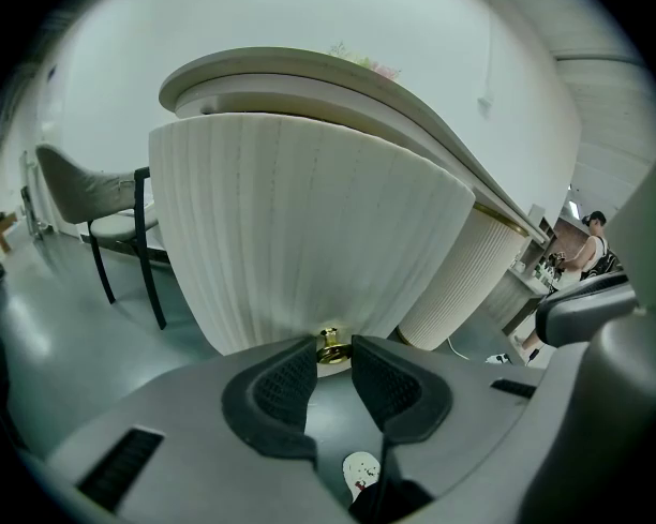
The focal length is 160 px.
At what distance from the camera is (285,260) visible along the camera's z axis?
0.079 m

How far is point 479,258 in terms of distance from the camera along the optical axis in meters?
0.470

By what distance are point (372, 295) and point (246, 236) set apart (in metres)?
0.081

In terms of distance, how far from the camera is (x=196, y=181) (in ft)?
0.206

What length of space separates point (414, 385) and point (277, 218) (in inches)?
3.48

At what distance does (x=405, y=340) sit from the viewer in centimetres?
77.2

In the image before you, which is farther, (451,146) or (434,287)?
(434,287)

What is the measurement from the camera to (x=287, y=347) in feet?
0.266

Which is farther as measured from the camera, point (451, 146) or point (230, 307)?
point (451, 146)

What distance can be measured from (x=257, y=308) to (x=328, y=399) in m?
0.672

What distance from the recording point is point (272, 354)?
0.237ft

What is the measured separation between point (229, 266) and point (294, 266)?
3.8cm

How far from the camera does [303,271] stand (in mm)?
83

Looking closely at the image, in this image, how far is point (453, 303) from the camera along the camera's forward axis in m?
0.571

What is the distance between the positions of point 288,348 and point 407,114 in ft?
0.697

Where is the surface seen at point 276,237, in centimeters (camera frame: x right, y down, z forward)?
(-2.4, -1.1, 7.3)

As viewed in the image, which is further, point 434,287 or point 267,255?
point 434,287

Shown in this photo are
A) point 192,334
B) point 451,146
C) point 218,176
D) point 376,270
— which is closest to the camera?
point 218,176

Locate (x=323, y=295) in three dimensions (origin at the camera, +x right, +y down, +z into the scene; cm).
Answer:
(-0.3, 1.9, 9.3)

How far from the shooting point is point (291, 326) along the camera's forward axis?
0.098 m

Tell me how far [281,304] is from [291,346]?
0.96 inches

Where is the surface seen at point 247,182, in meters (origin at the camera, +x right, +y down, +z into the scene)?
(-0.035, -0.034, 0.061)

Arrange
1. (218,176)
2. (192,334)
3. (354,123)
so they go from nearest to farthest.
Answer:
(218,176) < (354,123) < (192,334)
